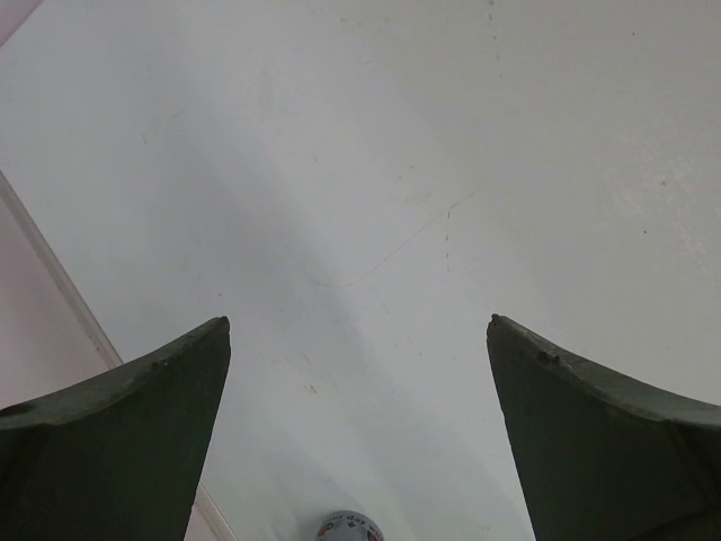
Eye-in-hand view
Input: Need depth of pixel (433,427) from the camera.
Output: 400 millimeters.
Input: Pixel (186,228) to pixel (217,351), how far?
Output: 325 millimeters.
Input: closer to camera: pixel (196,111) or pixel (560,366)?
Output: Pixel (560,366).
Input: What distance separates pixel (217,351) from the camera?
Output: 136 millimeters.
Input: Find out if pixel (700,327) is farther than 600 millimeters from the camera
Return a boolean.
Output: False
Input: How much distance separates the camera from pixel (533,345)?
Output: 112 millimeters.
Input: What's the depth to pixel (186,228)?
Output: 427 millimeters.
